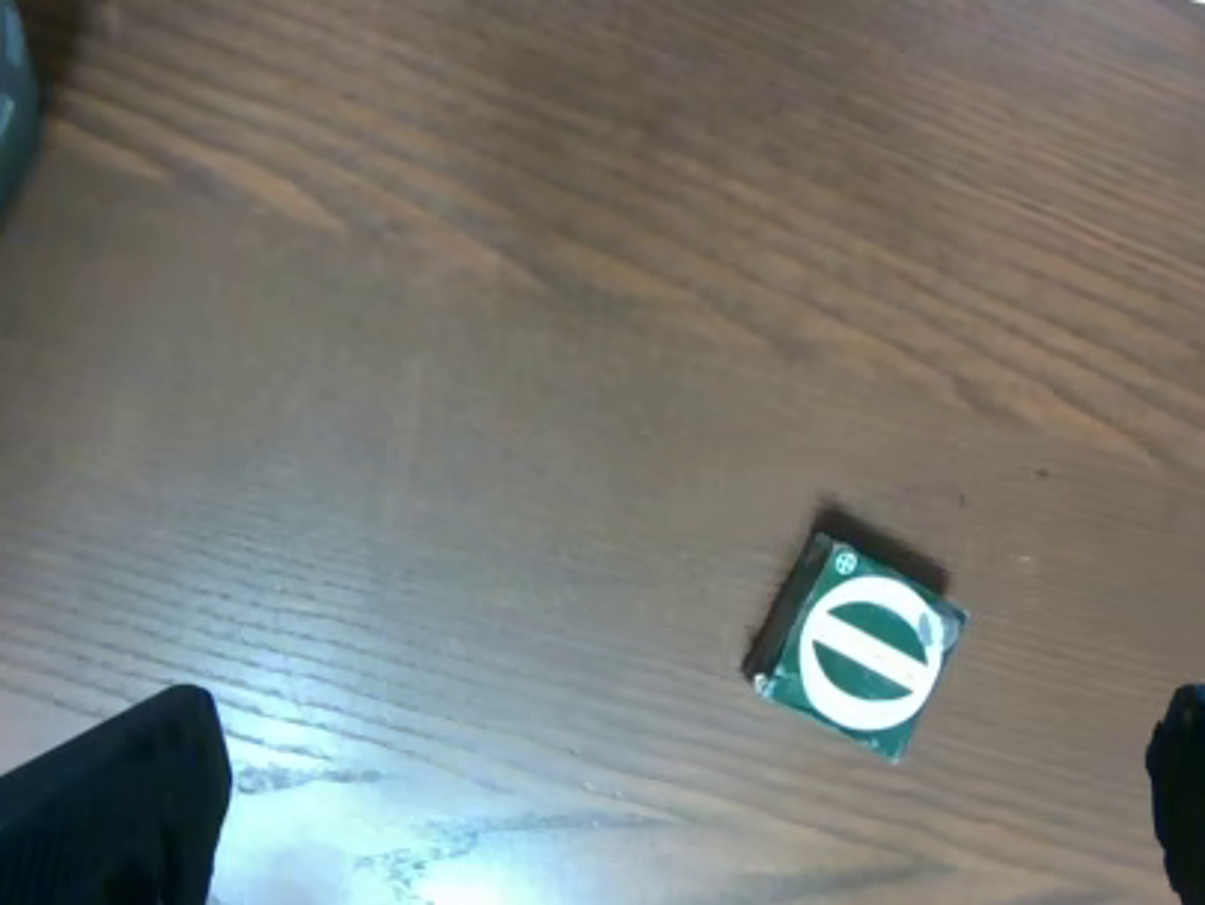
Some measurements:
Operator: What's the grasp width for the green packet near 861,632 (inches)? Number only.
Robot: 2.7
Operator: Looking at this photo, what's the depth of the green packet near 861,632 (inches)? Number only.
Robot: 14.0
